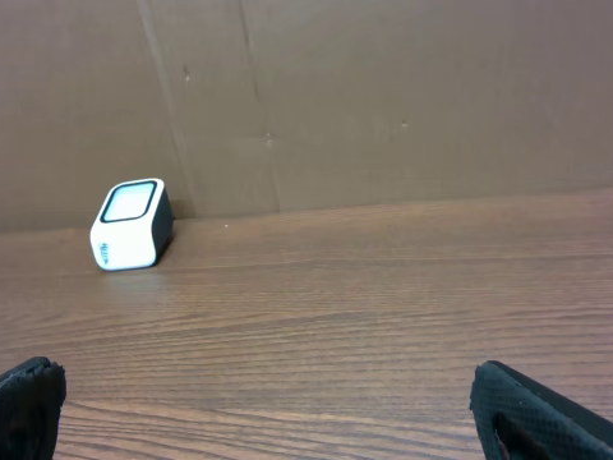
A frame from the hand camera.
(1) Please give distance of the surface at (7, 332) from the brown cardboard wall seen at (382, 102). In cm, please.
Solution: approximately 54.8cm
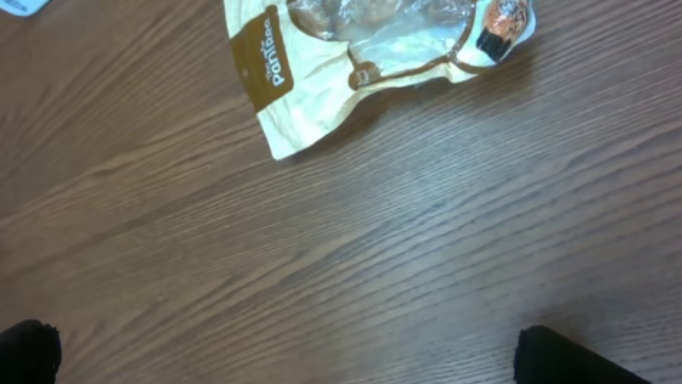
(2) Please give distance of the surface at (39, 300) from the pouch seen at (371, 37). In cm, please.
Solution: approximately 49.3cm
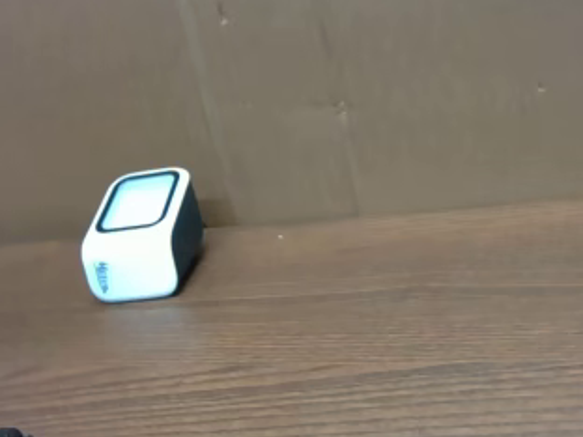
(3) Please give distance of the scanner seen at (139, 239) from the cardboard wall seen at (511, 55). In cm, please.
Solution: approximately 37.9cm
